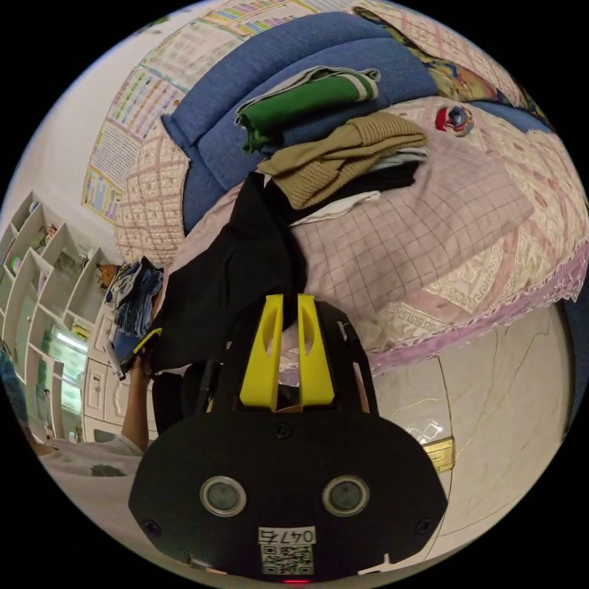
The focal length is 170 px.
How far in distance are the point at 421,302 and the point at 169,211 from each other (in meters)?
1.092

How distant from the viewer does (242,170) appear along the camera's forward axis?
0.574 metres

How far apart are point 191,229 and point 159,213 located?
0.714 feet

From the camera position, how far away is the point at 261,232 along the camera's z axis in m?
0.295

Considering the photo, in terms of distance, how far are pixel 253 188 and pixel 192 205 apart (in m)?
0.667

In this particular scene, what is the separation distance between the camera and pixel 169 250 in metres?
0.883

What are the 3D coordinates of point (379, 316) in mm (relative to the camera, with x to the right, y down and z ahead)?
(109, 22, 213)

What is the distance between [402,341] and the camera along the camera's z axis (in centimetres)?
22.7

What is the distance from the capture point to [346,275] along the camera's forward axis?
228mm

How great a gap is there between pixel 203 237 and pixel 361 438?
898 mm

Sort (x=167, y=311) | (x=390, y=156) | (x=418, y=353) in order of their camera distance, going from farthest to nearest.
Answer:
1. (x=167, y=311)
2. (x=418, y=353)
3. (x=390, y=156)

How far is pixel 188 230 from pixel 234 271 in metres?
0.748

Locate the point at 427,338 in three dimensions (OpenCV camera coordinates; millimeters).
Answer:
(202, 60, 217)

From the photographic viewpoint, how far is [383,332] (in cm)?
22.6

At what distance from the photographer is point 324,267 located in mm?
250

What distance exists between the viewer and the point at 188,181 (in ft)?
2.041

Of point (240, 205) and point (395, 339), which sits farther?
point (240, 205)

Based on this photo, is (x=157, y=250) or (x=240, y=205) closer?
(x=240, y=205)

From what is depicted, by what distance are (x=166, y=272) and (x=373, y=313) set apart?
1.240m

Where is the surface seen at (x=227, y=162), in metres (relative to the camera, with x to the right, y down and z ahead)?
(-0.292, -0.570, 0.552)

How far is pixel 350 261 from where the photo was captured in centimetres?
22.9

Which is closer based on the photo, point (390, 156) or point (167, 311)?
point (390, 156)

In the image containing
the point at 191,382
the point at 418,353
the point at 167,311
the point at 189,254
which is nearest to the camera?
the point at 418,353
